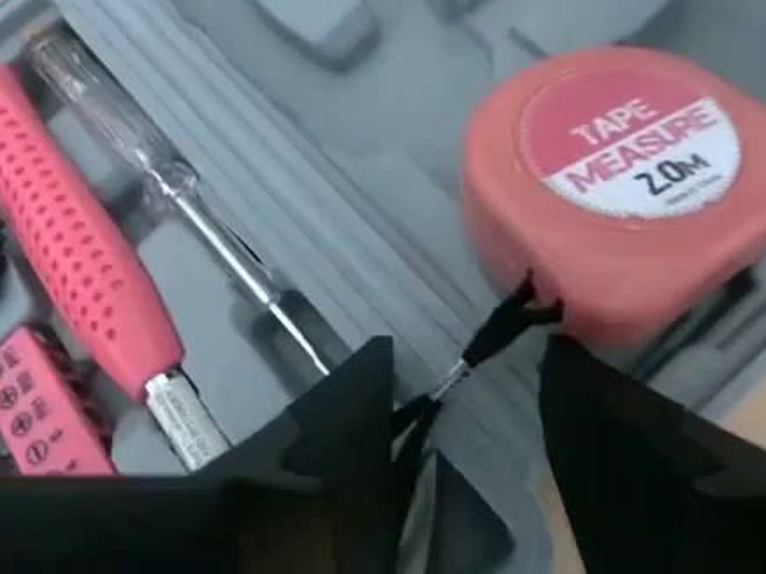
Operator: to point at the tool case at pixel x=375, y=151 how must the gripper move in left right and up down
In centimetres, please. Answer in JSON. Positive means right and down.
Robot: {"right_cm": -2.0, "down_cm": -3.0}
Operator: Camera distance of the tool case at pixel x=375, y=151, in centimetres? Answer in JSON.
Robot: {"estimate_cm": 14.7}
